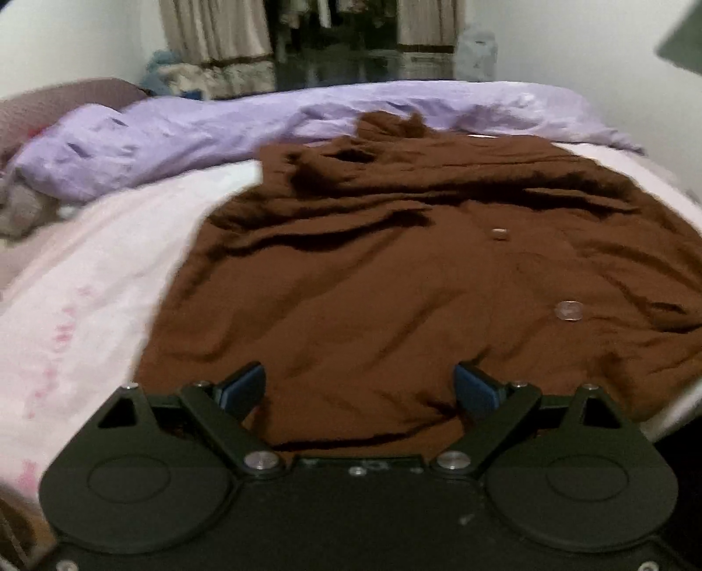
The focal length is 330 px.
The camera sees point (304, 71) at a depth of 283 cm.
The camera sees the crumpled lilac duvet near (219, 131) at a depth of 58 cm.
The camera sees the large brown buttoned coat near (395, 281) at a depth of 21 cm.
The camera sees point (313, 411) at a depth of 14 cm.
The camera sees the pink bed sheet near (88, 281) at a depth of 27 cm.
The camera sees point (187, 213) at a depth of 38 cm.
